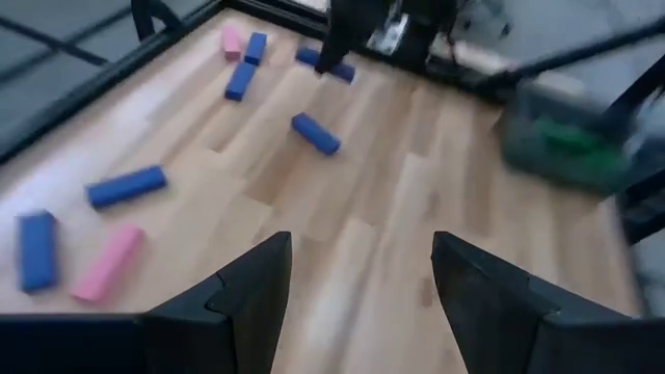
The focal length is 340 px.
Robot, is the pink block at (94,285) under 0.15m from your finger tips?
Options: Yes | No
No
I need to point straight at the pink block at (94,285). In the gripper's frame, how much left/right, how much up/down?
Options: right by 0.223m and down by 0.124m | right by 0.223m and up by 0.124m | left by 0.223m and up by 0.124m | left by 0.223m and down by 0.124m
left by 0.223m and down by 0.124m
